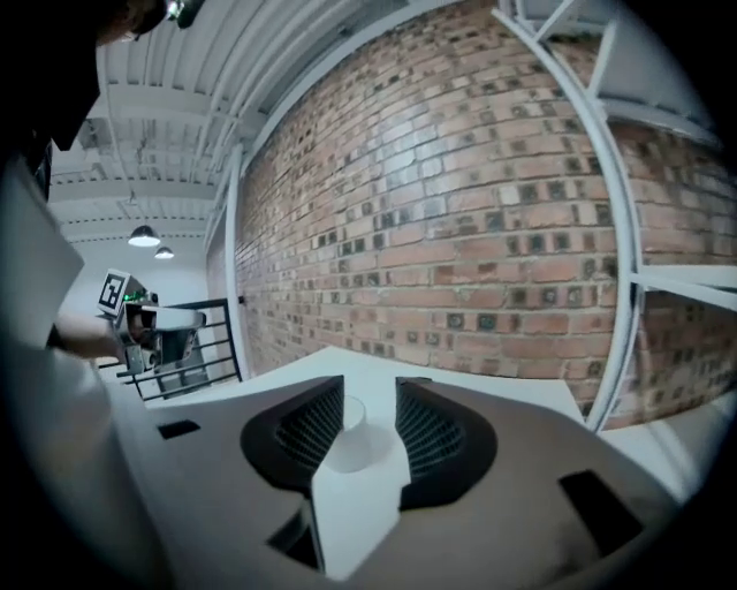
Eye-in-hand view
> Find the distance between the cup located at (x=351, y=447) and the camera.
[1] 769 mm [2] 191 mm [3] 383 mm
[2]
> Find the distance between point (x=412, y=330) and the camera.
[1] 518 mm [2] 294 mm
[1]
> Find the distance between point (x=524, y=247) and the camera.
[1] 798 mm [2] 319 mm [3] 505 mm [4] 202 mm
[2]
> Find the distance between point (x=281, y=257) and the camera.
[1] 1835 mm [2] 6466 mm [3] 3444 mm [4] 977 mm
[4]
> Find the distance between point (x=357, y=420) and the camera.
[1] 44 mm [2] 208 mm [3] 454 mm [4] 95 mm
[2]
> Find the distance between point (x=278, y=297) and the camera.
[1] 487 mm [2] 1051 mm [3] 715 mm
[2]
